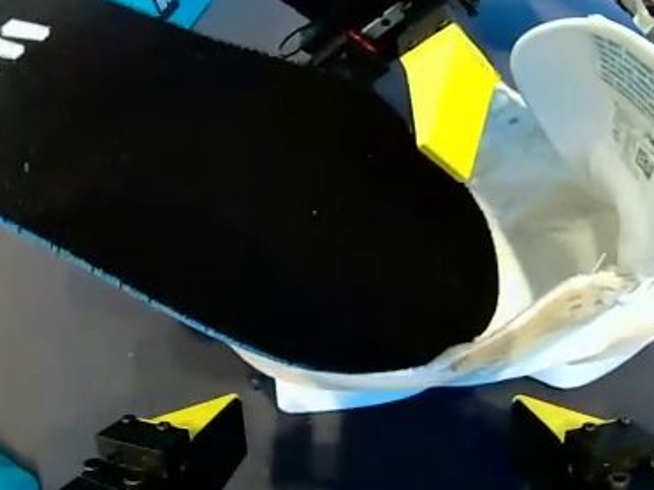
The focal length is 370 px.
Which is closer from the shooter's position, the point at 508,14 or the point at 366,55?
the point at 366,55

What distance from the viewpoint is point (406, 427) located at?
17.3 centimetres

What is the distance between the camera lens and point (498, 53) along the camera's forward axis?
30.6 cm

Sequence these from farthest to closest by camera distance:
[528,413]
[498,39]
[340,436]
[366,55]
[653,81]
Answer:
[498,39]
[340,436]
[366,55]
[528,413]
[653,81]

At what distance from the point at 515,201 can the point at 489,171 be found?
24 millimetres

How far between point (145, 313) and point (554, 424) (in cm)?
24.2

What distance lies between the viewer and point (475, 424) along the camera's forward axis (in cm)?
16.6

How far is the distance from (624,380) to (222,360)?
241 mm

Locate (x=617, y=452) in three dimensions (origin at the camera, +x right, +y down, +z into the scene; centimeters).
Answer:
(6.2, 4.6, 5.3)

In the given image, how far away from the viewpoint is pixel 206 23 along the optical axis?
1.421ft

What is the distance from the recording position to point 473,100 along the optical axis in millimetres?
89

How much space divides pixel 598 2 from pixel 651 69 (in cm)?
54.8

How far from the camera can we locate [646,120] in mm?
74

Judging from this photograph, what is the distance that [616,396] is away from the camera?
0.500ft

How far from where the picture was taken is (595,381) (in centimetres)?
16.0

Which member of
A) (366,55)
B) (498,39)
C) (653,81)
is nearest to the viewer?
(653,81)

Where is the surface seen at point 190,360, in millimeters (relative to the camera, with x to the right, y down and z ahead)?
(-85, 69, 211)

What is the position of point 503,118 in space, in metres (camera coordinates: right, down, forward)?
(0.064, -0.048, 0.121)

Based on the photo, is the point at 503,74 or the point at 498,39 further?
the point at 498,39

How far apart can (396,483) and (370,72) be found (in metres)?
0.202

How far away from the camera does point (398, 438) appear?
17.1cm

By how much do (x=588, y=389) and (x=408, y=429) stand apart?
0.347ft

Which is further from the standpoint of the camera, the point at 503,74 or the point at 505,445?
the point at 503,74
